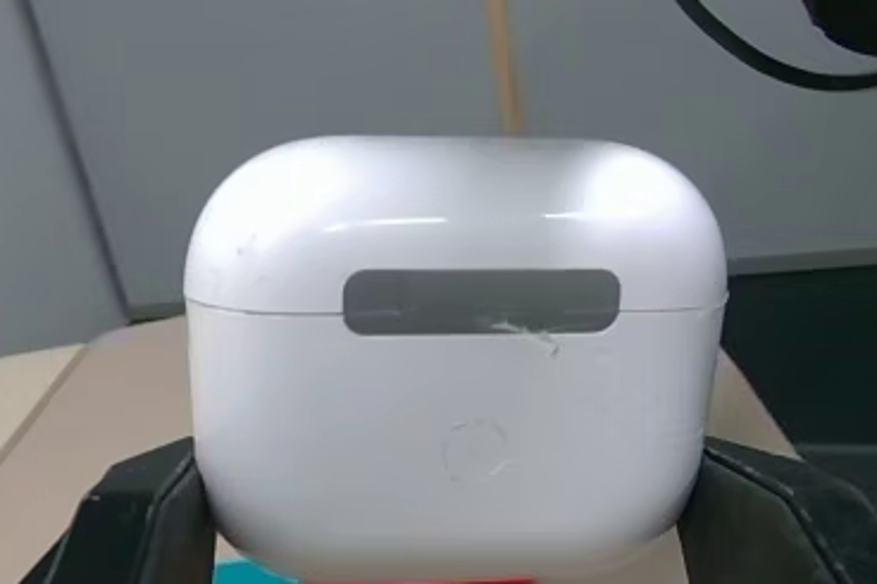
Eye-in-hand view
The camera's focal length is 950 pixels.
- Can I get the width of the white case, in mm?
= 48
